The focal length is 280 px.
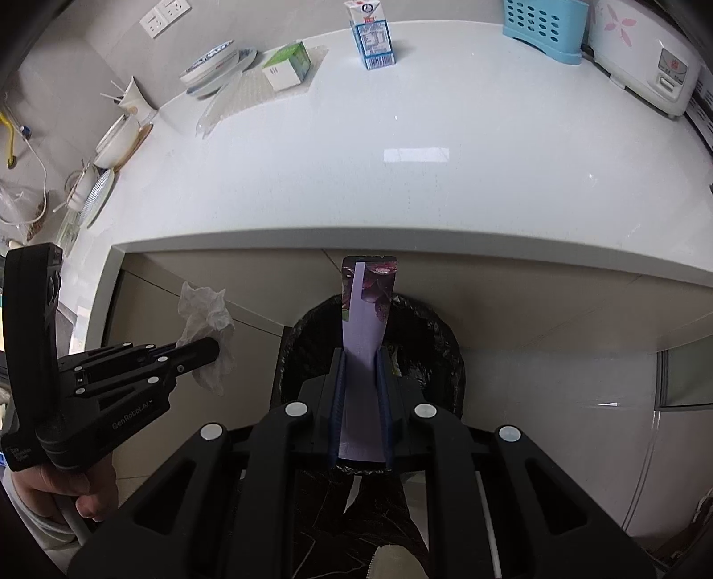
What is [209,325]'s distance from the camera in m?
0.173

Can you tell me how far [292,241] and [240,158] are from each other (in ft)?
0.494

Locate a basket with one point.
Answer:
(543, 26)

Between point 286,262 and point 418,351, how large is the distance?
0.284 meters

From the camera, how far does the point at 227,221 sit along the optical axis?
249 millimetres

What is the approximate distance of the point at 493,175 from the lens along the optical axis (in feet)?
0.638

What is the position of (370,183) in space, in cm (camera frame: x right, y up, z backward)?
(0.6, 9.0, -21.9)

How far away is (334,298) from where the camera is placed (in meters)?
0.415

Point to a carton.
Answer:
[372,40]

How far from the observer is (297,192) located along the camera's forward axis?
0.236 m

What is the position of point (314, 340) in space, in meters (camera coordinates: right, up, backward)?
(-0.081, -0.082, -0.446)

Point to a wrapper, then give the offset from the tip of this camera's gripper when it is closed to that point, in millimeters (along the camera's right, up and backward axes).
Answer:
(367,303), offset (1, 31, 2)

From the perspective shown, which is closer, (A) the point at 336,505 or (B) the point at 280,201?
(B) the point at 280,201

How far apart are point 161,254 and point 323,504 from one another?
543 mm

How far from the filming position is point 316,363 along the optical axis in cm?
46.6

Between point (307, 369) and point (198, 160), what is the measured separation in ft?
1.245

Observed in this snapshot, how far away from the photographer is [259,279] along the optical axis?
1.512 ft

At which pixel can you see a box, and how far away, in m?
(287, 67), 0.277 m

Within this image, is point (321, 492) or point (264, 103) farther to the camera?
point (321, 492)

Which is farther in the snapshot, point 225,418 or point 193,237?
point 225,418

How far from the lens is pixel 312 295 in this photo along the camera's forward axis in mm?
512
